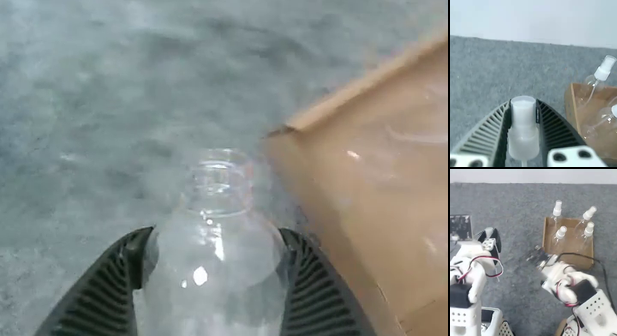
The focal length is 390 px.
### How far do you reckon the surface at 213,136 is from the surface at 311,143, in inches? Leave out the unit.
2.5

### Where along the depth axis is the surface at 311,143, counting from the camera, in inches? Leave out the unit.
9.5

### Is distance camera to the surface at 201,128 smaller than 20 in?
yes

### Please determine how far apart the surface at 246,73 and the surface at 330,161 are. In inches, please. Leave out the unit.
3.0

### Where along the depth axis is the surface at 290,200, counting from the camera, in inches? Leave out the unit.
9.1

